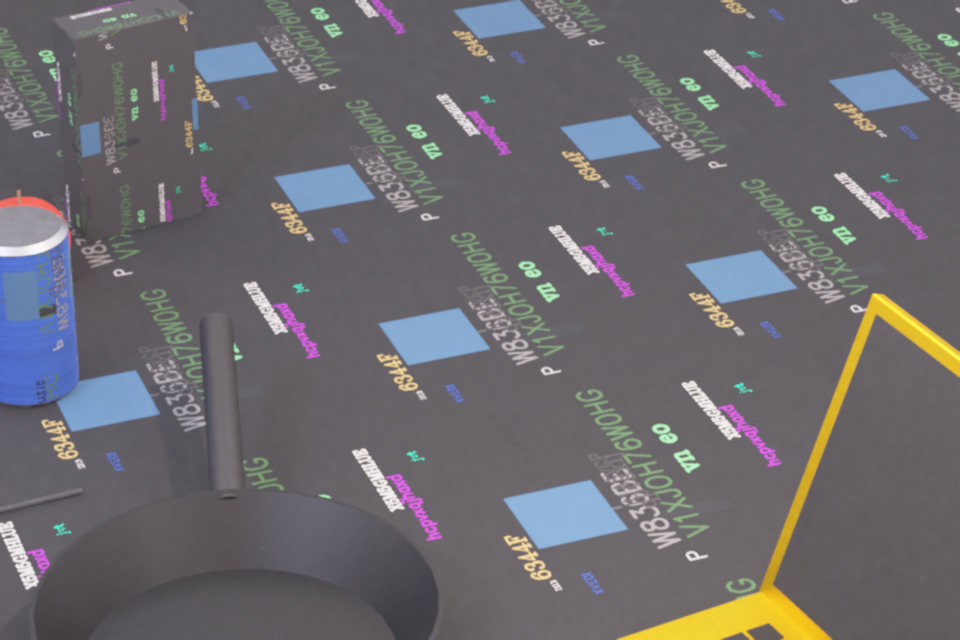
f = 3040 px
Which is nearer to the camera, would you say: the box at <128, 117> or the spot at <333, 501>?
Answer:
The spot at <333, 501>.
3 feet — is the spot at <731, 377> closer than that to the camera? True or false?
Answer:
False.
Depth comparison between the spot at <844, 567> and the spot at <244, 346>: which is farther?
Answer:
The spot at <244, 346>.
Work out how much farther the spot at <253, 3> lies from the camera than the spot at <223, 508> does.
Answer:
2.4 feet.
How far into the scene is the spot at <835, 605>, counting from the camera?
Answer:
5.8 feet.
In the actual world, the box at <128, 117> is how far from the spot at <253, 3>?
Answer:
1.4 feet.
